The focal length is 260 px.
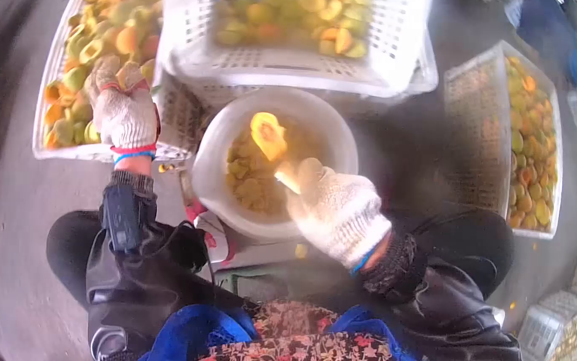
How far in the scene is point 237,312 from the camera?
313 mm

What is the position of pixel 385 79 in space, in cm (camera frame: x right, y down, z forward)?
(15.9, -16.9, 38.5)

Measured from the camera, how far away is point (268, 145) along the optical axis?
0.905 feet

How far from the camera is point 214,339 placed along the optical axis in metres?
0.256

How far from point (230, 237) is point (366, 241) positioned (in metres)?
0.478

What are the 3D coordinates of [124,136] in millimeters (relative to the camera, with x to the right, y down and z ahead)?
(-201, -57, 271)

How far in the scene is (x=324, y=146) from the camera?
558 mm

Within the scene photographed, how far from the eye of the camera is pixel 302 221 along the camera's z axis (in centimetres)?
28.6

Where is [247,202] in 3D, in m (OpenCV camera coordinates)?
(-0.094, 0.049, 0.591)

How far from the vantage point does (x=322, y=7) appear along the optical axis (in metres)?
0.448

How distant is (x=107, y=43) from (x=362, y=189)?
0.524 m

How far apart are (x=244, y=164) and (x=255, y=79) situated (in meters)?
0.255

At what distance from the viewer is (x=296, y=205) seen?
0.956 feet

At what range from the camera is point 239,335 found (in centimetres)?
26.8

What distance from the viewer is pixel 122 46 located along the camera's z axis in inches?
14.83
